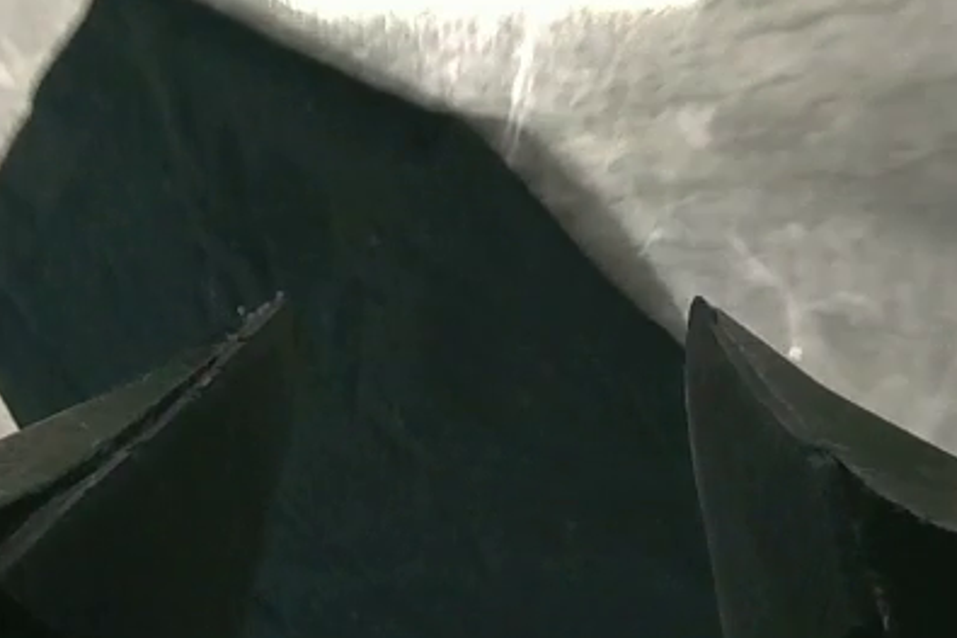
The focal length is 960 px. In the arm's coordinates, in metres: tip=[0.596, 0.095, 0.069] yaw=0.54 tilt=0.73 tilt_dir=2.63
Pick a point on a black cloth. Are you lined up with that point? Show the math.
Black cloth: at (488, 607)
Spot straight below the gripper: (594, 240)
Gap right in the image ~ -0.025 m
Gap up in the image ~ -0.094 m
Image right, in the arm's axes = (cos(yaw), sin(yaw)) = (cos(0.54), sin(0.54)) = (0.858, 0.514)
Image up, in the arm's axes = (-sin(yaw), cos(yaw)) = (-0.514, 0.858)
Move = gap right * image right + gap up * image up = -0.025 * (0.858, 0.514) + (-0.094) * (-0.514, 0.858) = (0.027, -0.094) m
Goal = tip + move = (0.596, 0.095) + (0.027, -0.094) = (0.623, 0.001) m
Distance to move = sqrt(0.027**2 + (-0.094)**2) = 0.098 m
Lined up (within 0.02 m)? 0.098 >= 0.02, so no
